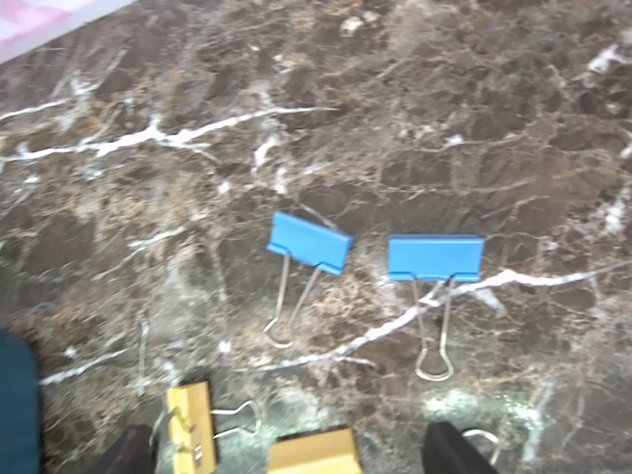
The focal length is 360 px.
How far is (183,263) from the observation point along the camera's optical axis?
256 millimetres

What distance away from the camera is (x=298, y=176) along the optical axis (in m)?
0.26

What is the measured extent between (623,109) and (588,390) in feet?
0.51

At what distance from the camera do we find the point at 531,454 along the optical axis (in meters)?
0.21

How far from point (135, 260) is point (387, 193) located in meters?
0.19

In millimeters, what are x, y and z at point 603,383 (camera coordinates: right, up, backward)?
(154, -74, -210)

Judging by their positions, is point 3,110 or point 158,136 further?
point 3,110

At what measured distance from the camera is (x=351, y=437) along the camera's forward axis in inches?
8.41

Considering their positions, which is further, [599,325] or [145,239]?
[145,239]

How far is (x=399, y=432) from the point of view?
0.22m

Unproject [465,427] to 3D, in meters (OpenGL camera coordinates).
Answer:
(0.084, -0.102, -0.215)

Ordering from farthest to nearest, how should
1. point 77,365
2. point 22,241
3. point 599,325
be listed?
point 22,241
point 77,365
point 599,325

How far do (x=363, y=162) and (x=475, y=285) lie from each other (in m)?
0.10

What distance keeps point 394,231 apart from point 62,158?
27.7 centimetres

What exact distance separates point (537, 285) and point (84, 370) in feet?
1.01

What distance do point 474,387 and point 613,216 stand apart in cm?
12.2

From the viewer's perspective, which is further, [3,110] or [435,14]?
[3,110]

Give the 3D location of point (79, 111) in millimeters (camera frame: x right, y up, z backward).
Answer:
(-206, 101, -295)

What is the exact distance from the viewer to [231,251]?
25.3cm

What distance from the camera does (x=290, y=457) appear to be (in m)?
0.21

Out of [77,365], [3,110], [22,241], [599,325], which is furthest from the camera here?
[3,110]

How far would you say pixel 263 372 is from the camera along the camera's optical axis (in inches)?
9.25

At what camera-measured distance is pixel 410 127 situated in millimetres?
251
